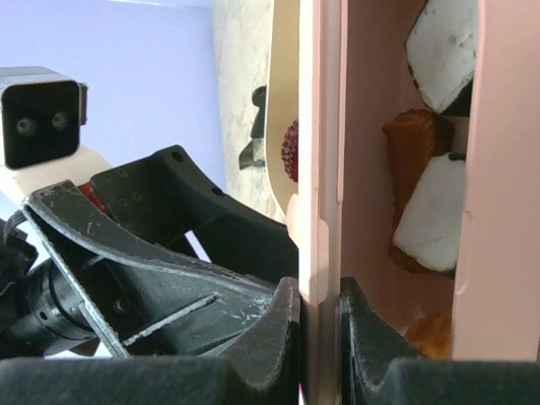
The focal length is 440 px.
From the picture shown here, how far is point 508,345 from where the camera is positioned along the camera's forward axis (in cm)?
13.5

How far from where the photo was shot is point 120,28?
2.579 ft

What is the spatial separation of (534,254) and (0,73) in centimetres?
24.5

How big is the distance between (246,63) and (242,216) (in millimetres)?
370

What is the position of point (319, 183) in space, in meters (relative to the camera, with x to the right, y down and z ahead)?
(0.013, -0.005, 0.112)

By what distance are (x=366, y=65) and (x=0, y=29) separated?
0.75 m

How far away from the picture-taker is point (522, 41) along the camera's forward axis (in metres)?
0.12

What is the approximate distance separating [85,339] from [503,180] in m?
0.24

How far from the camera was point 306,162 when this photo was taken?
4.50 inches

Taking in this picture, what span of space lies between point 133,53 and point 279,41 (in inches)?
22.40

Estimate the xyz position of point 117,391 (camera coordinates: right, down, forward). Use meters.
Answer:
(-0.011, 0.014, 0.033)

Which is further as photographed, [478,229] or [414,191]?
[414,191]

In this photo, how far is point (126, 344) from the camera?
0.19 metres

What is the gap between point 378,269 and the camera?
0.632 feet

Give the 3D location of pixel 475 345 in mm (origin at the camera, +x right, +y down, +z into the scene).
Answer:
(65, 46, 131)

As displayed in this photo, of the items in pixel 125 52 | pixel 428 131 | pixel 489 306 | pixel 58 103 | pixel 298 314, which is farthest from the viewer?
pixel 125 52

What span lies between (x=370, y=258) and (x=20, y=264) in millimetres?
204

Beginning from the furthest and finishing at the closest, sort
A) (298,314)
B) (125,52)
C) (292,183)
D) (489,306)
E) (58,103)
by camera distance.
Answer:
(125,52) → (292,183) → (58,103) → (489,306) → (298,314)

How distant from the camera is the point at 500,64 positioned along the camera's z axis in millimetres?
120

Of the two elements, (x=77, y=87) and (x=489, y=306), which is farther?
(x=77, y=87)

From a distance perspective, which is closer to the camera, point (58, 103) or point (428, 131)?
point (428, 131)

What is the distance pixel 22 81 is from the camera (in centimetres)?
21.8

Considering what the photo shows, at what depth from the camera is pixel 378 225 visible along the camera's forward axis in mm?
190
